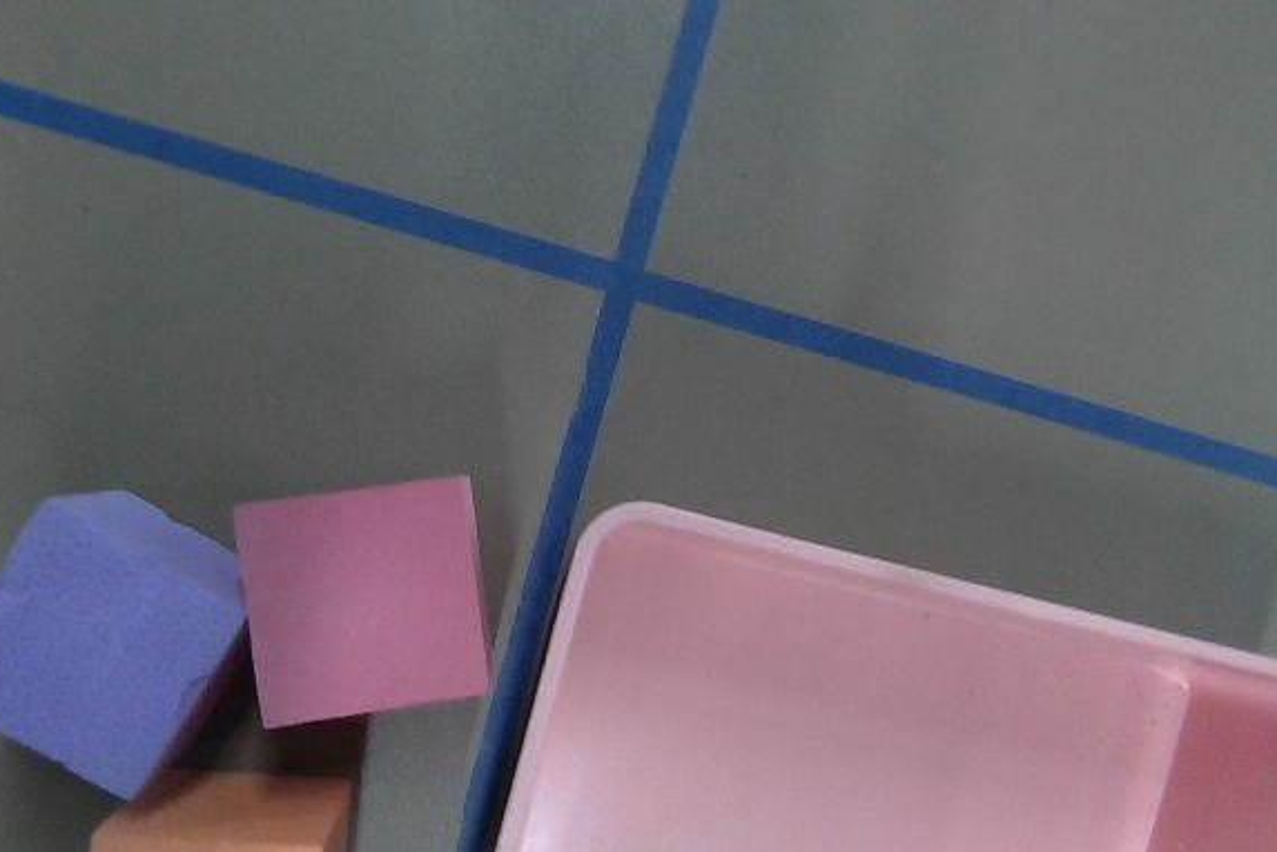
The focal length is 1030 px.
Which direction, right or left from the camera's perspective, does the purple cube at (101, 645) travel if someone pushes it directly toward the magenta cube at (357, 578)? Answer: right
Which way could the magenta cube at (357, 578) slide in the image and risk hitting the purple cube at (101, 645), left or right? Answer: left
